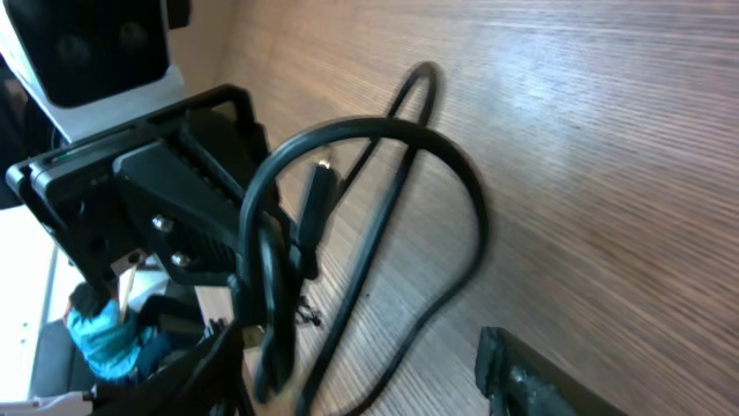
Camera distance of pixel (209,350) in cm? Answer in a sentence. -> The z-distance from the camera to pixel (209,350) is 7.6cm.
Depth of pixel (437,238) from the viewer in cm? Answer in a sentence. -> The photo places pixel (437,238) at a depth of 25.7cm.
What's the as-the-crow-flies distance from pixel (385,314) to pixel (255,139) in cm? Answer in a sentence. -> Measured point to point, pixel (385,314) and pixel (255,139) are 16.9cm apart.
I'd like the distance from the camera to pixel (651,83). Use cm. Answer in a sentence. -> Pixel (651,83) is at a depth of 17.1cm.
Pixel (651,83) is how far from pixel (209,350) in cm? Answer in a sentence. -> Pixel (209,350) and pixel (651,83) sit about 20.8cm from each other.
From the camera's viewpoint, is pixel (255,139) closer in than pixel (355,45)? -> Yes.
